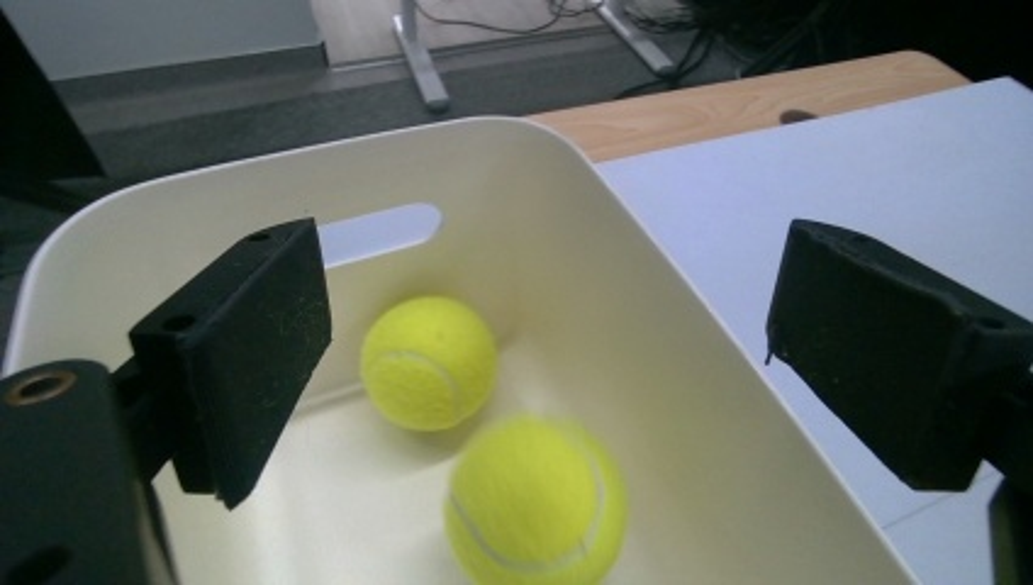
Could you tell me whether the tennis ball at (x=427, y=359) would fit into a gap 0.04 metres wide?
no

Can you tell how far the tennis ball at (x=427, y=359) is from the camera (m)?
0.236 metres

